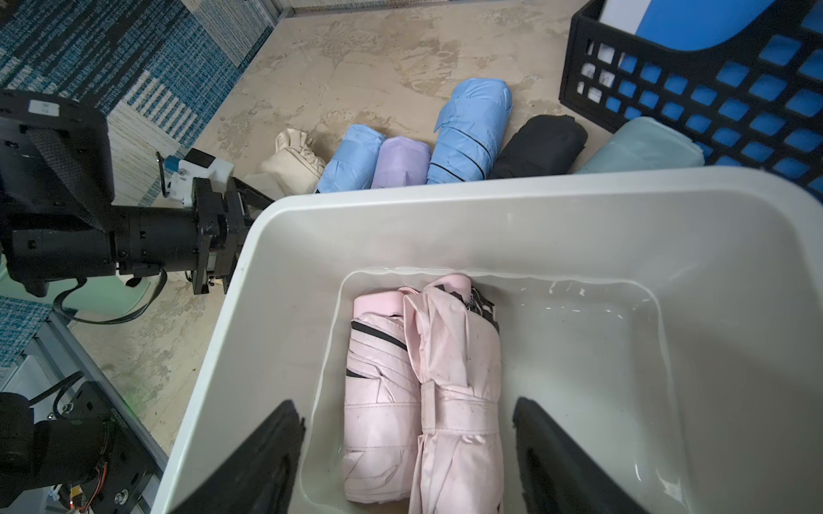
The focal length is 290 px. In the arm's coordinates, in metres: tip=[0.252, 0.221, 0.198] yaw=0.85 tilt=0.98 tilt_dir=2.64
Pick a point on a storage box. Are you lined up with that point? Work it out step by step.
Storage box: at (650, 279)
Spot straight below the gripper: (461, 418)
Gap right in the image ≈ 0.139 m
Gap up in the image ≈ 0.083 m
Image right, in the arm's axes = (cos(yaw), sin(yaw)) = (cos(0.85), sin(0.85)) = (0.660, 0.751)
Image up, in the arm's axes = (-sin(yaw), cos(yaw)) = (-0.751, 0.660)
Move = gap right × image right + gap up × image up = 0.139 × (0.660, 0.751) + 0.083 × (-0.751, 0.660) = (0.029, 0.159) m
Target = tip + move = (0.252, 0.221) + (0.029, 0.159) = (0.281, 0.380) m
Distance to move = √(0.029² + 0.159²) = 0.162 m
Lined up (within 0.02 m)? 0.162 ≥ 0.02, so no
